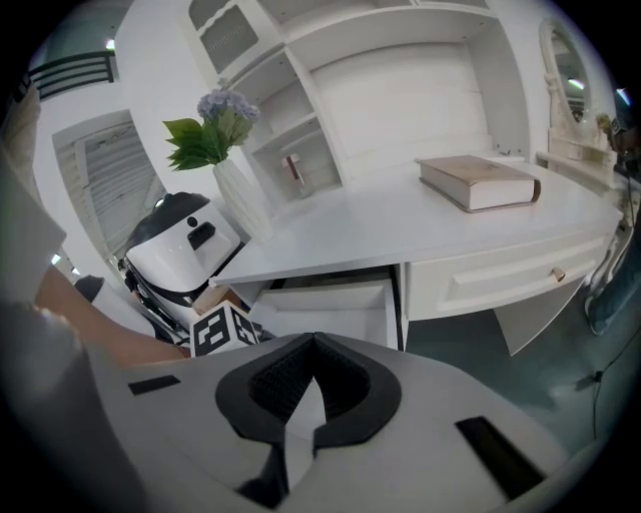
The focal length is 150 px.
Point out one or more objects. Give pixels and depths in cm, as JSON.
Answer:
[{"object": "drawer", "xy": [330, 307], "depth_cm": 36.7}]

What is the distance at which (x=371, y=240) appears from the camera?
8.00 inches

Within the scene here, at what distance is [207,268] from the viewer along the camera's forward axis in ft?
2.032

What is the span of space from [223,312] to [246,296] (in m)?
0.251

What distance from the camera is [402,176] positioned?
37.9cm

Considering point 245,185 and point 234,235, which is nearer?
point 245,185

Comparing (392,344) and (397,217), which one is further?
(397,217)

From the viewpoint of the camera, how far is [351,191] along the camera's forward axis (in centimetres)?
42.2

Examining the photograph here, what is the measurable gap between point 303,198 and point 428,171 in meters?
0.414

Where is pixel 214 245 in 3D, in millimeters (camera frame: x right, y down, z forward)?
(-525, -57, 677)

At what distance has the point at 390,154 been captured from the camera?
0.529 meters

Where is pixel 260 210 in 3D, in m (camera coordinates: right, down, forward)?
(-0.138, -0.109, 0.337)

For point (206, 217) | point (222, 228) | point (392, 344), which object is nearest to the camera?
point (392, 344)

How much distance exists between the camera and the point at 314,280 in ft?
1.519

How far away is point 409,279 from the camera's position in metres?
0.186

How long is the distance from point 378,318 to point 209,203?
0.916 m

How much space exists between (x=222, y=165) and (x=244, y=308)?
433mm

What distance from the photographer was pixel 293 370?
79mm
